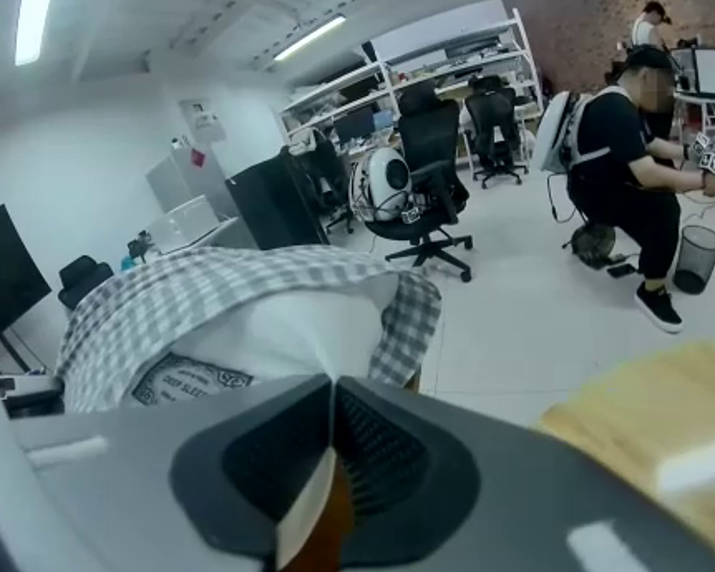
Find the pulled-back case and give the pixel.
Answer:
(226, 289)

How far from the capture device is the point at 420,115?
49.60 inches

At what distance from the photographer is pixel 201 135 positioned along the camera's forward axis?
7.072ft

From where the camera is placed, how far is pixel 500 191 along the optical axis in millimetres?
2166

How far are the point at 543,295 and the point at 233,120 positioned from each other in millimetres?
3549

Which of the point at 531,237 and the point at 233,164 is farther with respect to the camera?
the point at 233,164

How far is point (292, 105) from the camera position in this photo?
321.9cm

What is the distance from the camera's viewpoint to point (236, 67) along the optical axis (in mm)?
2509

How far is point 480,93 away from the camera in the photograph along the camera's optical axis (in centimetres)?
181.7

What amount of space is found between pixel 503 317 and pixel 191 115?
325.9cm

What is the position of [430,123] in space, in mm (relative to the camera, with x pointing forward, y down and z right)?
(1243, -913, 430)

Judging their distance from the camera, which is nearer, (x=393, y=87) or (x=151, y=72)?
(x=151, y=72)

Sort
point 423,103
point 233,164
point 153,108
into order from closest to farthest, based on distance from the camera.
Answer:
point 423,103, point 153,108, point 233,164

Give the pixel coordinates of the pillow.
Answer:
[292, 335]

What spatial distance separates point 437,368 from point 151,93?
3.343m

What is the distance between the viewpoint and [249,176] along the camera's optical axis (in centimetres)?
152.4

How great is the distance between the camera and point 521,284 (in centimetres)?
122.1

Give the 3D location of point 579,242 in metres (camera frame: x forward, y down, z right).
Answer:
(1.151, -0.195, 1.237)

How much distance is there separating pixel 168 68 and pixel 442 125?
2961 millimetres
